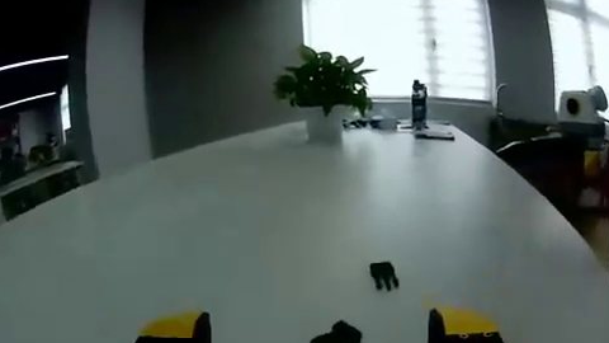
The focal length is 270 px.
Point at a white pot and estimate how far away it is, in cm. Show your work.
Pixel: (322, 127)
Edge pixels: (306, 126), (341, 124)
Size in pixels = √((341 − 306)² + (126 − 124)²) = 35 px
Physical size ≈ 13.5 cm
Depth = focal length × physical size / size in pixels = 270 × 13.5 / 35 = 104.1 cm
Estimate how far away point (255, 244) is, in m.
0.292
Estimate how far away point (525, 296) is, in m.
0.158
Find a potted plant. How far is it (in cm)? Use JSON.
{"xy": [326, 85], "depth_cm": 93.4}
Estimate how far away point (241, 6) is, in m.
2.248
